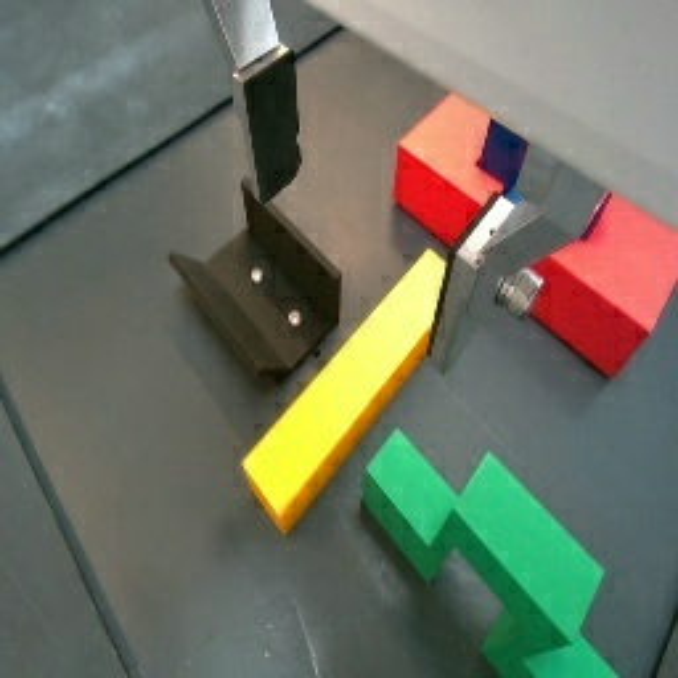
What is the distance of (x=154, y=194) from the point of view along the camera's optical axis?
429 mm

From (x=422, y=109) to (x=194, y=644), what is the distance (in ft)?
1.518

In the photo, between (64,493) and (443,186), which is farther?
(443,186)

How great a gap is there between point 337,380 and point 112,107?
34.2 cm

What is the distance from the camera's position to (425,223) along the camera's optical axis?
15.86 inches

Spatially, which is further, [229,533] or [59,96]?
[59,96]

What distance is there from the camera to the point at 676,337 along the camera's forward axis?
353 millimetres

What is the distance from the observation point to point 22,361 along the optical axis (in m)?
0.344

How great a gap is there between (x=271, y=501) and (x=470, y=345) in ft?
0.636

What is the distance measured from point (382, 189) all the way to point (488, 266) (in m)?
0.337

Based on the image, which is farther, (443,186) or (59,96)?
(59,96)

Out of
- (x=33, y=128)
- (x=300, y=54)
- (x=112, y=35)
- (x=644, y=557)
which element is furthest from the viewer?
(x=300, y=54)

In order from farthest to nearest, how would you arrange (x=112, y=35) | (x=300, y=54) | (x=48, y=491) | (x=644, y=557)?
(x=300, y=54) → (x=112, y=35) → (x=48, y=491) → (x=644, y=557)

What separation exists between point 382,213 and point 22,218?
13.83 inches

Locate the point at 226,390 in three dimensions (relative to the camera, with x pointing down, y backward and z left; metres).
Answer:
(0.031, -0.331, 0.084)

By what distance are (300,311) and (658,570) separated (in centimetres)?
29.1

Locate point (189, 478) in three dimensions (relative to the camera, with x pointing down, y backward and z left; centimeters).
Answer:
(7.6, -30.1, 10.4)

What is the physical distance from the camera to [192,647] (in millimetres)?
255

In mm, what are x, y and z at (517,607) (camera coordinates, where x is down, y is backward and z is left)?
(93, -188, -86)

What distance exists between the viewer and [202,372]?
0.339 m

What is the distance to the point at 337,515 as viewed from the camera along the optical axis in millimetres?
290

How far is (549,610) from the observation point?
0.570 feet

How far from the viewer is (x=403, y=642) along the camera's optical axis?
0.256 metres
